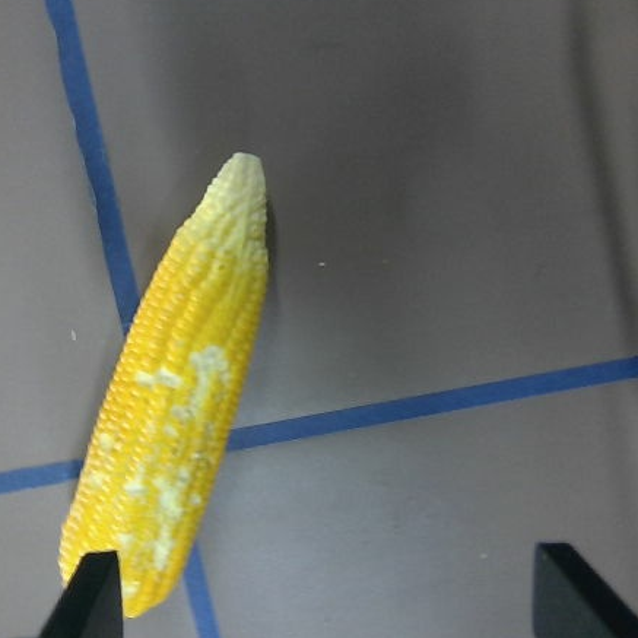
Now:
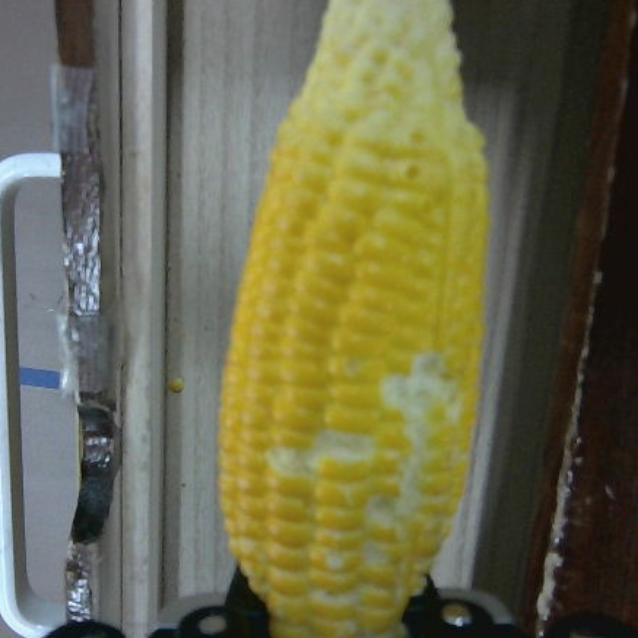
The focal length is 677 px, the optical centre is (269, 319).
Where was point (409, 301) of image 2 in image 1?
moved
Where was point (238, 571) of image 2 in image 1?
moved
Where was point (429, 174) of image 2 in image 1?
moved
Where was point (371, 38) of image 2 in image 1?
moved
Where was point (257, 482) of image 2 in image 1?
moved
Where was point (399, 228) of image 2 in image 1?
moved
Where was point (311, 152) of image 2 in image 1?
moved
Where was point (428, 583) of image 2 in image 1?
moved
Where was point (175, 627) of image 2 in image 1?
on the gripper
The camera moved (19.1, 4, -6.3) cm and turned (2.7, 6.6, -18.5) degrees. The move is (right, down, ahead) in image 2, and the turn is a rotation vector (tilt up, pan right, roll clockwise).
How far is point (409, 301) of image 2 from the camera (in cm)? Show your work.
Same point in image 1: it moved, so can't triangulate
Depth by eye ≈ 11.2 cm
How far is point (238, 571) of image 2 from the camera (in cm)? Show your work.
Same point in image 1: it moved, so can't triangulate
Depth by eye ≈ 13.1 cm
